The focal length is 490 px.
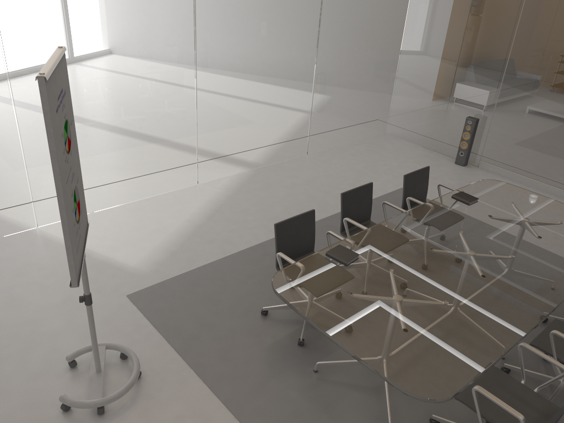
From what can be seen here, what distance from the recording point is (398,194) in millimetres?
6159

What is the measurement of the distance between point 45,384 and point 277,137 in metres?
4.29

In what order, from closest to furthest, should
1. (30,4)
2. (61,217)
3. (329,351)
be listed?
1. (61,217)
2. (329,351)
3. (30,4)

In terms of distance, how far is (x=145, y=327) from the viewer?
3.74 m

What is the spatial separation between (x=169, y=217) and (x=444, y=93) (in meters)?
4.53

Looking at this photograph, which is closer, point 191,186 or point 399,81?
point 191,186

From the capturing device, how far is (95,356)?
3.11 meters

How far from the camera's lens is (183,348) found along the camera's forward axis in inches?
140

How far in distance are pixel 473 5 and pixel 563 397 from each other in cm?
523

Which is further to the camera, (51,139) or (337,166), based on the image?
(337,166)

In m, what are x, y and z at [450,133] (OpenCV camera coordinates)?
(2.55, -1.18, 7.37)

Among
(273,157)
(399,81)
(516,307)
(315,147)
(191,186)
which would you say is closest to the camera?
(516,307)

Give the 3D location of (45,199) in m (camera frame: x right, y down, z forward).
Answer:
(-2.34, -0.12, 4.83)

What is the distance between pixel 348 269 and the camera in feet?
10.9

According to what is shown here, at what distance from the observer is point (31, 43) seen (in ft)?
13.8

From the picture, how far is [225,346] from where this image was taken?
361 centimetres

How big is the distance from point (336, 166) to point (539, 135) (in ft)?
8.78

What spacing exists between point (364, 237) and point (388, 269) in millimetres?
426

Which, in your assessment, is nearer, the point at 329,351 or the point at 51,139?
the point at 51,139

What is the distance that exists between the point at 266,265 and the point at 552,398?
2.47 metres

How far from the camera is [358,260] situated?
3.43 metres

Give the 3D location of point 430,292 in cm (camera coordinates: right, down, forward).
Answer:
(96, 53, 316)

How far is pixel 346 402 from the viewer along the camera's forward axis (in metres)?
3.23
